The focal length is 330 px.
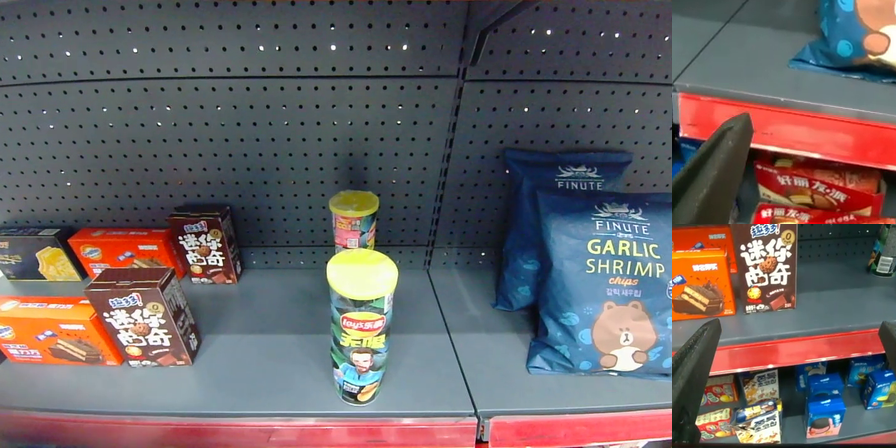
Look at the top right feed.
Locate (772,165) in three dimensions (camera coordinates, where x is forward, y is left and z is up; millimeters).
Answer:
(638, 20, -99)

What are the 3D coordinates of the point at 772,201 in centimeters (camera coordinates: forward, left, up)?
(70.4, 2.3, -18.5)

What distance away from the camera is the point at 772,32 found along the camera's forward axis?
397 millimetres

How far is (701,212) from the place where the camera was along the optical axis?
0.086 m

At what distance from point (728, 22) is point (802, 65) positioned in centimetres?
12.6

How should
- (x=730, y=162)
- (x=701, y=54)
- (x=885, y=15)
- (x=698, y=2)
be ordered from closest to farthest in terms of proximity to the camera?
(x=730, y=162)
(x=885, y=15)
(x=701, y=54)
(x=698, y=2)

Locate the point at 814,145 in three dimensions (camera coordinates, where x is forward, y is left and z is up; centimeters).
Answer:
(30.0, -2.8, -3.0)

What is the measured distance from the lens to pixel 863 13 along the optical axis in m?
0.286

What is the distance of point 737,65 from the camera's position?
347mm

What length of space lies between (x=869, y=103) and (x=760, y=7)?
0.220m

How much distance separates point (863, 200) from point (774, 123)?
356mm

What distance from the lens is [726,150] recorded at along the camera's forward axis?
10.4 centimetres

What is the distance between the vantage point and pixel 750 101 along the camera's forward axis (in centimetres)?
31.4

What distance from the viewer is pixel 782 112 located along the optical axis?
29.6 cm

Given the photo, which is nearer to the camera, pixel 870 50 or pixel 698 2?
pixel 870 50

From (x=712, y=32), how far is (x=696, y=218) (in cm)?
33.8

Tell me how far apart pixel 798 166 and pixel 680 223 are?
1.815 ft

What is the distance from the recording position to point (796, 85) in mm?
321

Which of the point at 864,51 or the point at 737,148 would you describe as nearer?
the point at 737,148

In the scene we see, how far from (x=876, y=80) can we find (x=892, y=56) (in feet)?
0.125

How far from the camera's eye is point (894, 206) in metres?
0.657

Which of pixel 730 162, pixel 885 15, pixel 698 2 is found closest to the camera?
pixel 730 162

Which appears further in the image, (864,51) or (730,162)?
(864,51)
